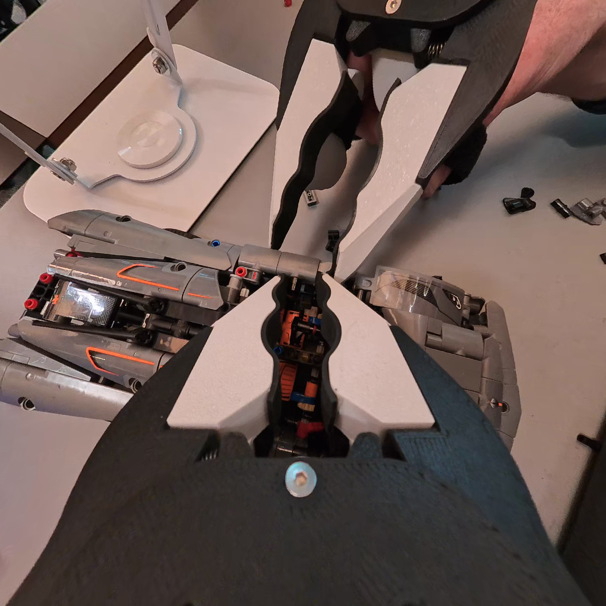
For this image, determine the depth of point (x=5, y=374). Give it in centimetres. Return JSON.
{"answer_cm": 13.0}

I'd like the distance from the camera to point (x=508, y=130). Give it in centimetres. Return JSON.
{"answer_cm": 22.0}

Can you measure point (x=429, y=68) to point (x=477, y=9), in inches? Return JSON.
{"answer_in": 0.7}

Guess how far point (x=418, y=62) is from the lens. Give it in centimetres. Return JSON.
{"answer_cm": 10.7}

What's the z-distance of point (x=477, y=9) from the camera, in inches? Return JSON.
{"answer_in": 3.5}

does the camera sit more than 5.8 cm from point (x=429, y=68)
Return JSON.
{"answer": true}

